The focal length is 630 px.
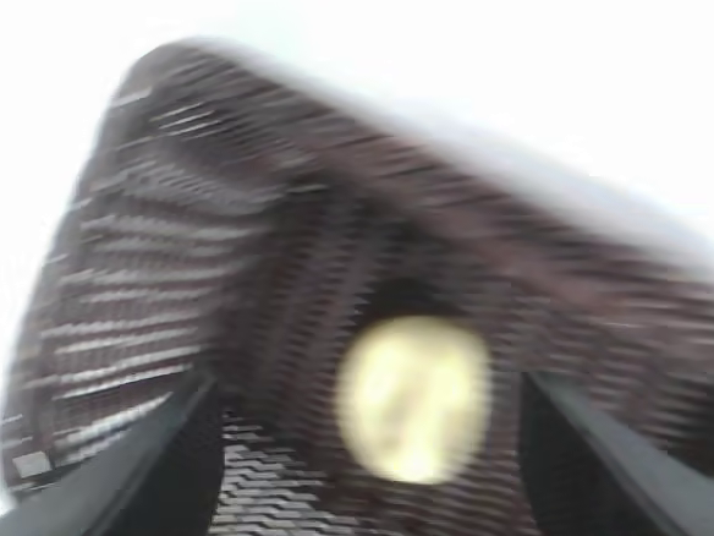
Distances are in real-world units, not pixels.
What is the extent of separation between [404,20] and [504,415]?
0.531 feet

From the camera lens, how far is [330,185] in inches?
9.49

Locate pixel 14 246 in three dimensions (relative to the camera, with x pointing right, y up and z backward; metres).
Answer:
(-0.202, 0.013, -0.374)

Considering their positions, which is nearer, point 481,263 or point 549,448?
point 549,448

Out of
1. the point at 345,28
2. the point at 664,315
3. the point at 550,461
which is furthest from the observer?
the point at 345,28

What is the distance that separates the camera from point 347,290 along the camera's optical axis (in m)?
0.256

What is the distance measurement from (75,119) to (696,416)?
12.94 inches

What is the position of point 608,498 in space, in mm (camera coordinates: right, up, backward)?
(33, -30, -83)

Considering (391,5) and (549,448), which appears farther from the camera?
(391,5)

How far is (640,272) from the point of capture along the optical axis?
20.7 centimetres

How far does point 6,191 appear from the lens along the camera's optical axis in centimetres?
37.7

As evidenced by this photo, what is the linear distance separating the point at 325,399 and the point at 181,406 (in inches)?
6.36

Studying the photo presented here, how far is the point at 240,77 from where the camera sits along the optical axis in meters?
0.184

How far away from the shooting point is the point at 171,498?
97mm

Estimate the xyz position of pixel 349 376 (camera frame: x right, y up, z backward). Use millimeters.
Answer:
(-3, -45, -259)

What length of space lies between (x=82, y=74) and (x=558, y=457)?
0.335 m

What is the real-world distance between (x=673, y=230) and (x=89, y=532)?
0.197 metres

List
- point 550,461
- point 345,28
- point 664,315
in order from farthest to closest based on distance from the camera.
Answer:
point 345,28, point 664,315, point 550,461

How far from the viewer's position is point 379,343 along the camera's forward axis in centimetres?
25.3

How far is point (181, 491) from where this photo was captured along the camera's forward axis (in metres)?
0.100

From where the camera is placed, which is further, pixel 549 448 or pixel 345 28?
pixel 345 28

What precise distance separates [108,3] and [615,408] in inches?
12.42

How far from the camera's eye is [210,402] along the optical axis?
0.375 ft
